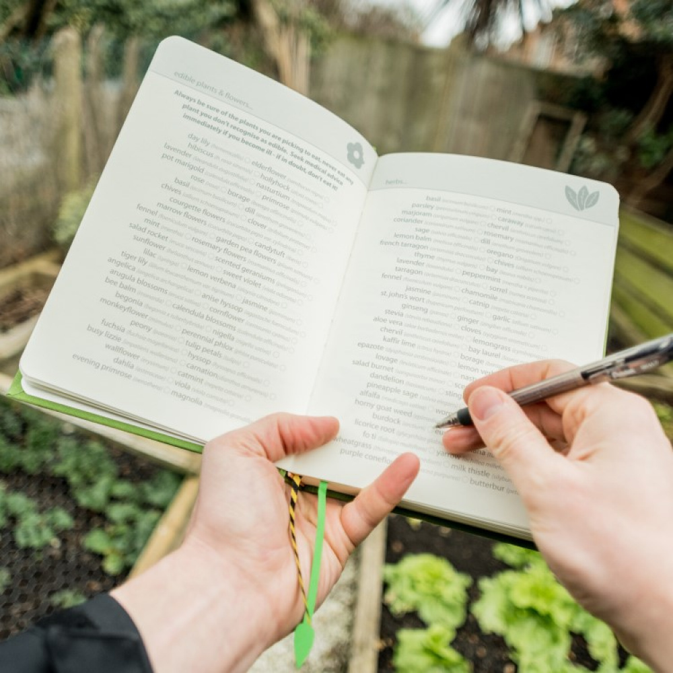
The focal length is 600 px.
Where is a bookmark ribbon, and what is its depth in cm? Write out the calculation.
Position in the image: (312, 597)
Endpoints: (300, 477), (300, 667)
Apparent size = 667 - 477 = 190 px
True size ≈ 9.2 cm
Depth = focal length * true size / apparent size = 600 * 9.2 / 190 = 29.1 cm
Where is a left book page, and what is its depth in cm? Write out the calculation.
Position in the image: (205, 253)
Endpoints: (131, 418), (279, 85)
Apparent size = sqrt((279 - 131)^2 + (418 - 85)^2) = 364 px
True size ≈ 18.8 cm
Depth = focal length * true size / apparent size = 600 * 18.8 / 364 = 31.0 cm
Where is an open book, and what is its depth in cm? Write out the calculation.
Position in the image: (313, 282)
Endpoints: (68, 254), (606, 320)
Apparent size = sqrt((606 - 68)^2 + (320 - 254)^2) = 542 px
True size ≈ 28.3 cm
Depth = focal length * true size / apparent size = 600 * 28.3 / 542 = 31.3 cm
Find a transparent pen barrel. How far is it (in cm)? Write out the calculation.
Position in the image: (549, 387)
Endpoints: (513, 399), (583, 377)
Apparent size = sqrt((583 - 513)^2 + (399 - 377)^2) = 73 px
True size ≈ 3.4 cm
Depth = focal length * true size / apparent size = 600 * 3.4 / 73 = 27.9 cm
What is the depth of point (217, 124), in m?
0.32
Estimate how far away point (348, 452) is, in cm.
30.1
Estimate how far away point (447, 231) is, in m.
0.33
